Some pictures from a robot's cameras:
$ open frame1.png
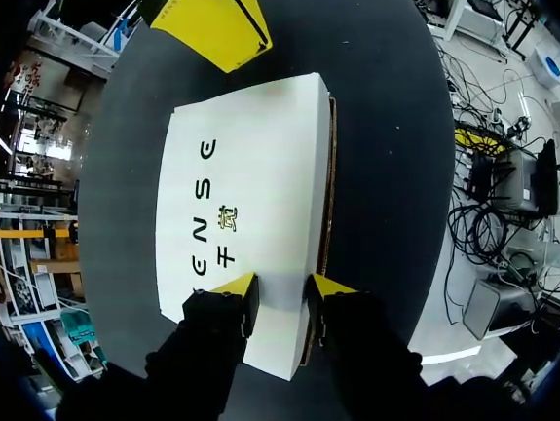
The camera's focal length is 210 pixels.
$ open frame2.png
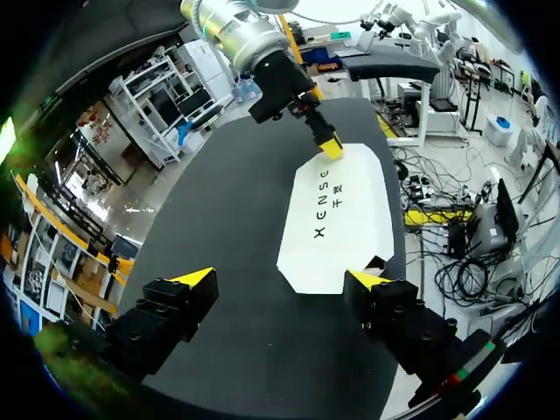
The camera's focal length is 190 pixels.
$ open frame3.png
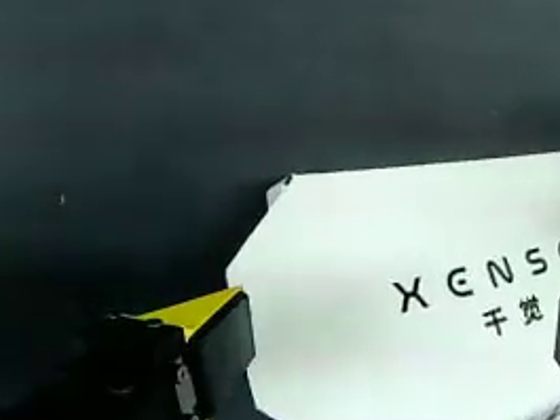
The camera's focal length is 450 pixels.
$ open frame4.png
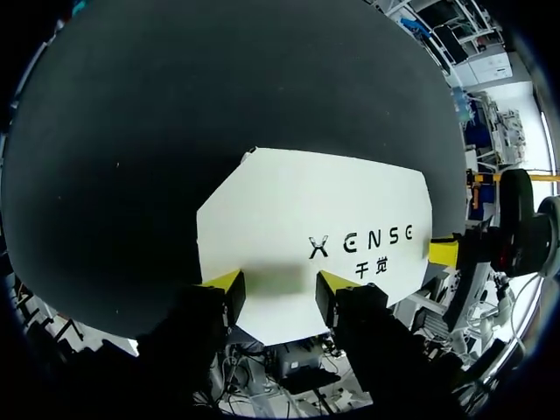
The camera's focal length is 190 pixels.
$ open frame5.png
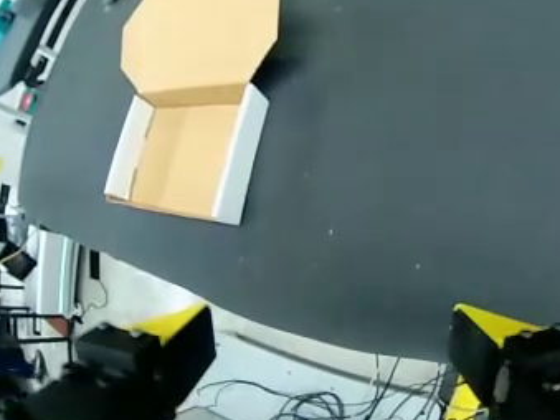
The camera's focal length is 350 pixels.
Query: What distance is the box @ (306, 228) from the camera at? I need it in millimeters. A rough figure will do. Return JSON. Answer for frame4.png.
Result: {"estimate_mm": 122}
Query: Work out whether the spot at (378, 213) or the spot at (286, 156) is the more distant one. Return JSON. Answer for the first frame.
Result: {"estimate": "spot at (378, 213)"}
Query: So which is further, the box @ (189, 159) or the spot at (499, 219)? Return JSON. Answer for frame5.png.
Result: {"estimate": "box @ (189, 159)"}
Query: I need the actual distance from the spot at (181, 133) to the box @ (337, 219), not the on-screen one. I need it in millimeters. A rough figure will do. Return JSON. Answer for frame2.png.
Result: {"estimate_mm": 1755}
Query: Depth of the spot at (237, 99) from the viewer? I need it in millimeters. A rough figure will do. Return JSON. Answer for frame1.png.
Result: {"estimate_mm": 118}
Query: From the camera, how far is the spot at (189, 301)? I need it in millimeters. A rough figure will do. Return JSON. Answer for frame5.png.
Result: {"estimate_mm": 1339}
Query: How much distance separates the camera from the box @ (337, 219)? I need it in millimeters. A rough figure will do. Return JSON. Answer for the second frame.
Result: {"estimate_mm": 224}
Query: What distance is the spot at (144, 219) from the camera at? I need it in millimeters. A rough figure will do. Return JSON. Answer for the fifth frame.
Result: {"estimate_mm": 442}
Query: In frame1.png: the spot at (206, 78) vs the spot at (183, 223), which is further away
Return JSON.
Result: {"estimate": "spot at (206, 78)"}
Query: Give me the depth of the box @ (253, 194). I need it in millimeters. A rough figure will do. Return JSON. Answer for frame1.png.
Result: {"estimate_mm": 110}
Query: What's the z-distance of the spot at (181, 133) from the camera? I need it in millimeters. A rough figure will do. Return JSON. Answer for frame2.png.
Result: {"estimate_mm": 1473}
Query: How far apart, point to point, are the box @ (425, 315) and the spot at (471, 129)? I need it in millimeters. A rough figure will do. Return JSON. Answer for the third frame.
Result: {"estimate_mm": 144}
